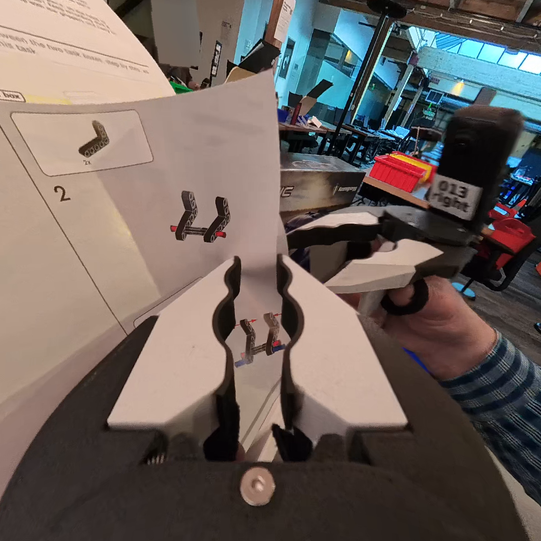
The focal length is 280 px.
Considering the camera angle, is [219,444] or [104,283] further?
[219,444]

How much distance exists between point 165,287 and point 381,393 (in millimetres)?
113

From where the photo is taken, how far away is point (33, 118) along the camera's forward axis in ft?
0.377

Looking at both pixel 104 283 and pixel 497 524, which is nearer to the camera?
pixel 497 524

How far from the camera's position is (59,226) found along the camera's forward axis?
4.39 inches

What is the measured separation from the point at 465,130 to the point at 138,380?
25.8cm

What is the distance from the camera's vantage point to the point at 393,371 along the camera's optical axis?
0.244 ft

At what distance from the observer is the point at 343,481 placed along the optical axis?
48 mm

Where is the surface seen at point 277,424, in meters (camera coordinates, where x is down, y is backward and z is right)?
(0.099, -0.175, 0.004)

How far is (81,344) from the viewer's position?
105mm

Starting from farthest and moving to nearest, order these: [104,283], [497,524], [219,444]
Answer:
[219,444]
[104,283]
[497,524]

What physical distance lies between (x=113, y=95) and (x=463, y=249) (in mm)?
247

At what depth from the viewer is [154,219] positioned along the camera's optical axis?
5.73 inches

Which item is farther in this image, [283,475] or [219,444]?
[219,444]

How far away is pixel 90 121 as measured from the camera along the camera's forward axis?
0.135m

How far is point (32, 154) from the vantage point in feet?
0.363

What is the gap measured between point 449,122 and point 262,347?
0.213m

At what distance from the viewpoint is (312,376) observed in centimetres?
7.2

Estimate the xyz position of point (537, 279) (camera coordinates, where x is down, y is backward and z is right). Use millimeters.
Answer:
(142, -3775, 3397)

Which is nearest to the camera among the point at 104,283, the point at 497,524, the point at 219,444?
the point at 497,524

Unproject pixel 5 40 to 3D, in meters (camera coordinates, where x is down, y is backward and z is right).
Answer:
(-0.097, -0.124, -0.113)

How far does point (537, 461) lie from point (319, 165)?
0.424 metres
